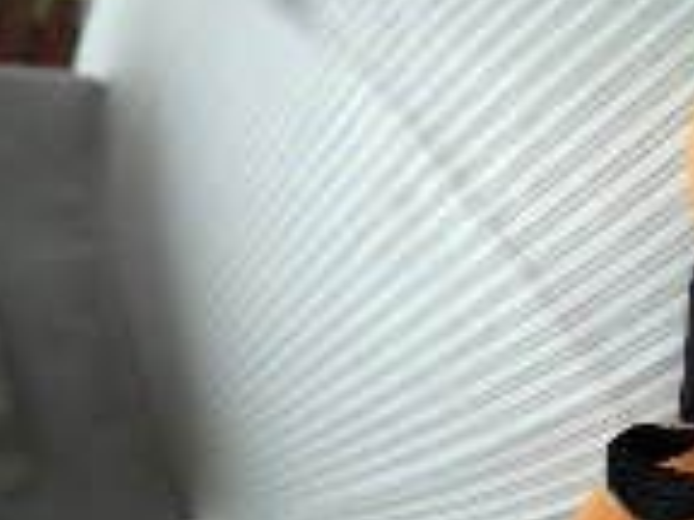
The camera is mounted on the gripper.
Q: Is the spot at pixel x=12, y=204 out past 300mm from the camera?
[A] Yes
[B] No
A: [B]
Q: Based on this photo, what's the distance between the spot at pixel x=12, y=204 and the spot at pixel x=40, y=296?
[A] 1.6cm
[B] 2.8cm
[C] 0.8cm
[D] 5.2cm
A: [D]
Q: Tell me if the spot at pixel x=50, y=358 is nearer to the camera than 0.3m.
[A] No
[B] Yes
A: [B]
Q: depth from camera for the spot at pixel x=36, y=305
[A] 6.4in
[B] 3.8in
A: [A]
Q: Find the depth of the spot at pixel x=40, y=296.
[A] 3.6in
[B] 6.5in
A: [B]
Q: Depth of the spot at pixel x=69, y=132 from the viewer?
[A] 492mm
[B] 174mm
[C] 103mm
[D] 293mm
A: [B]
